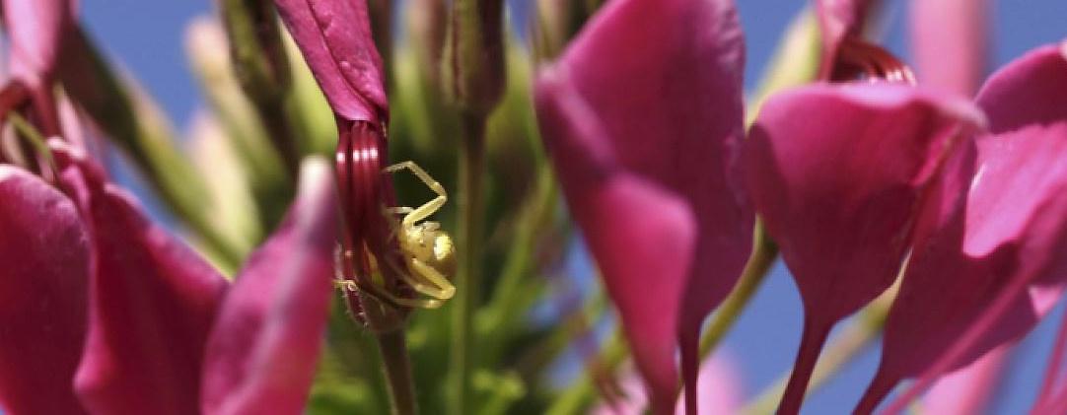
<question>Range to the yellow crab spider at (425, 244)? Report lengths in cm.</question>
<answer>14.0 cm</answer>
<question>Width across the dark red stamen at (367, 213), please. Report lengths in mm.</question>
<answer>3 mm</answer>
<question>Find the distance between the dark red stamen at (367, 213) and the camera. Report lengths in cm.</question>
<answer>13.6 cm</answer>
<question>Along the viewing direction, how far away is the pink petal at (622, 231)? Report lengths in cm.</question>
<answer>12.1 cm</answer>
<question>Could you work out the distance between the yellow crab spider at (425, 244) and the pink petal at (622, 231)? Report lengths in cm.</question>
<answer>2.2 cm</answer>
